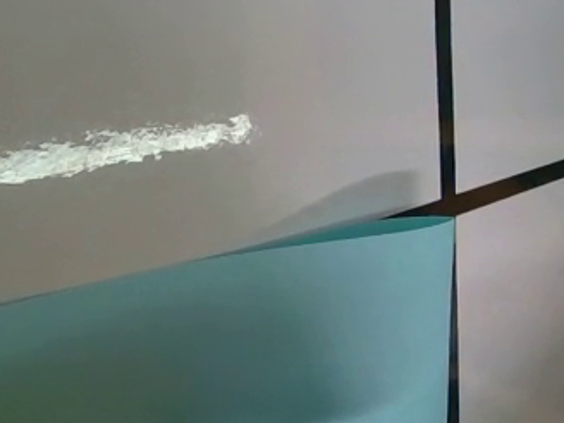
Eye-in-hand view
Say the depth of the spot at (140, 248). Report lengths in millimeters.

84 mm

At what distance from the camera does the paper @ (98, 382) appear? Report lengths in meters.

0.083 m

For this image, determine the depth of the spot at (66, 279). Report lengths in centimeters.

7.9 cm

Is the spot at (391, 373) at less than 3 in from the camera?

nope

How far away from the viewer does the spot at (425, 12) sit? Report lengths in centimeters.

10.8 cm

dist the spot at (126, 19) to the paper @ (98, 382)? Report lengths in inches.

1.7 in

